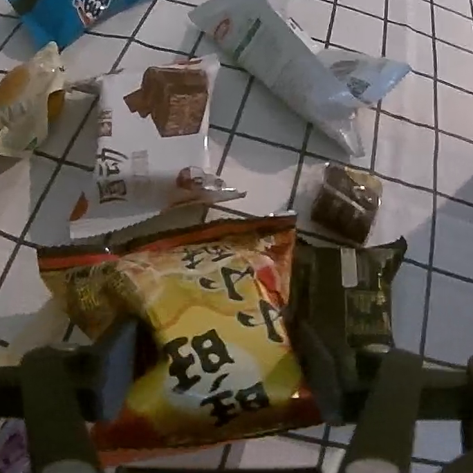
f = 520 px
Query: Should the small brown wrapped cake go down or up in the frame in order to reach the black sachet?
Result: down
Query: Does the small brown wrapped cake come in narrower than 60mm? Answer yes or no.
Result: yes
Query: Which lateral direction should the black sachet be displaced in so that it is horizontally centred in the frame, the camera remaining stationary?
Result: left
